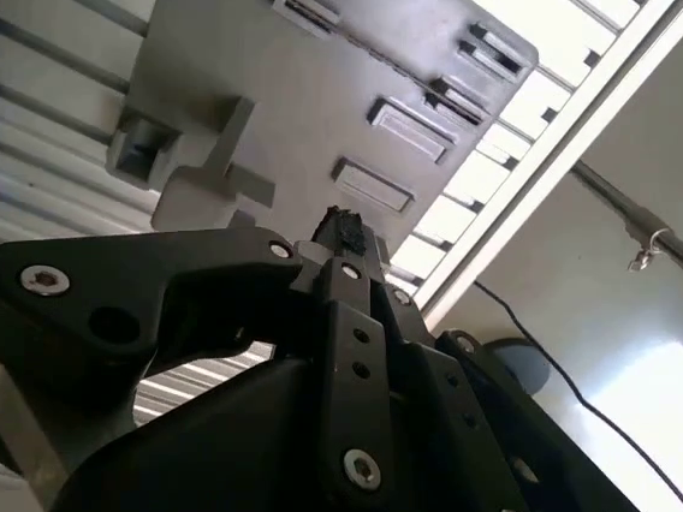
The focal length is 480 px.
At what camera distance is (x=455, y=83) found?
30.1 cm

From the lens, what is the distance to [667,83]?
1.095 metres

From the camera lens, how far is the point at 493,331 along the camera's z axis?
1.482 m

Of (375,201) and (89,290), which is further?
(375,201)

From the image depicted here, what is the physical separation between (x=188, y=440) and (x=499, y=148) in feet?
1.048

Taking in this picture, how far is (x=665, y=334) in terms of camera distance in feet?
5.054

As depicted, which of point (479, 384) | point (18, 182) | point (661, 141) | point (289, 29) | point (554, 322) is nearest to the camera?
point (479, 384)

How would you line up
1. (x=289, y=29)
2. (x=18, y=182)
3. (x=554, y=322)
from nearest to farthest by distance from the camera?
(x=289, y=29) → (x=18, y=182) → (x=554, y=322)

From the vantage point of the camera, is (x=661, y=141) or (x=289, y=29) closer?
(x=289, y=29)

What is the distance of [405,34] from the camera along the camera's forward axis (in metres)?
0.285

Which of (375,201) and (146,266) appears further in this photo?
(375,201)

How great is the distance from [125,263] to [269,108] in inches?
9.64

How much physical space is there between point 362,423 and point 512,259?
136.2 centimetres

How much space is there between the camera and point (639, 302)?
4.784 ft

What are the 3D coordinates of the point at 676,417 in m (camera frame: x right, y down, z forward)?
(1.239, 0.599, 1.767)

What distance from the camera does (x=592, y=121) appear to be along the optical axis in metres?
0.327

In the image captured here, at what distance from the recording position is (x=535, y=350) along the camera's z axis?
60.36 inches

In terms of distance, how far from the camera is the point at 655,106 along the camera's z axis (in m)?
1.123

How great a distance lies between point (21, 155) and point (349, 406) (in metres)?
0.347

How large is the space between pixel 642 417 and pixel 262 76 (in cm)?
201.1

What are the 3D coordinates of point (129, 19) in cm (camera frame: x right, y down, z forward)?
(-12.7, -14.1, 28.0)

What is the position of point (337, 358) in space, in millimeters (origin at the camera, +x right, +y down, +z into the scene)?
(-1, 18, 82)

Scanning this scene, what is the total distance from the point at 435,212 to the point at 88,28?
0.259 metres
